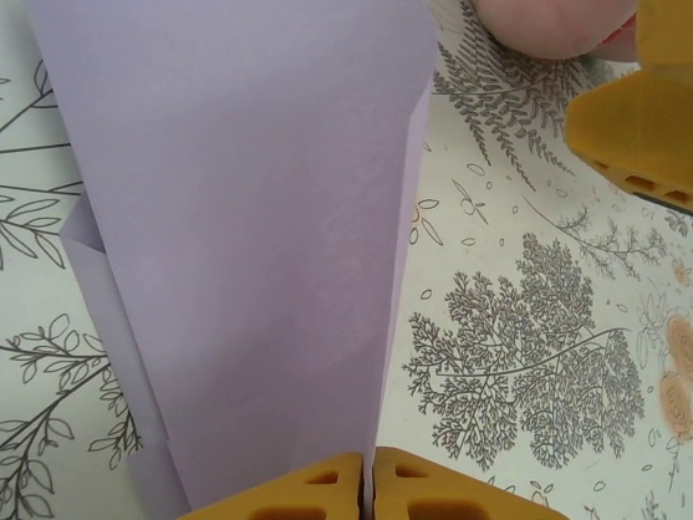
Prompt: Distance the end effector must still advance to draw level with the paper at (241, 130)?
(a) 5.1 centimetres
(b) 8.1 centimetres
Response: (a)

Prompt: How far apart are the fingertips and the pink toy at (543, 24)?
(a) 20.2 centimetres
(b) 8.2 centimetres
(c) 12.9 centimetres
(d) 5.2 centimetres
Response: (a)

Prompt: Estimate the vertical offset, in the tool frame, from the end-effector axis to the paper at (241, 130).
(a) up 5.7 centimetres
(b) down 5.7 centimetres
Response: (a)

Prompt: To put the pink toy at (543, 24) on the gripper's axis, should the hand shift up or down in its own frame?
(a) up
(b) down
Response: (a)

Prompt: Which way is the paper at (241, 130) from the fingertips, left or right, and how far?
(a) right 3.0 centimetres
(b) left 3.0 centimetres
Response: (b)

